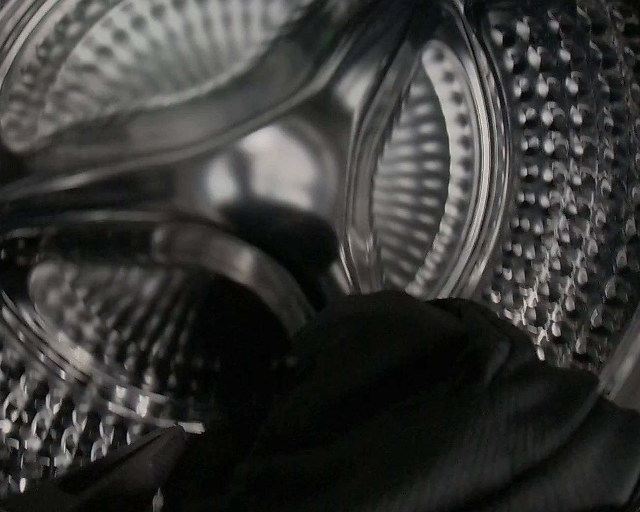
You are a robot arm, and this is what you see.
The range from the camera to point <87, 113> is 112 millimetres.
Relative to the camera, point <83, 204> sits at a depth of 127 millimetres.
From the lens, point <85, 183> is about 123 millimetres away.
In this image, the depth of point <113, 108> is roughly 117 millimetres.
Point <100, 93> appears at a camera distance of 112 millimetres.
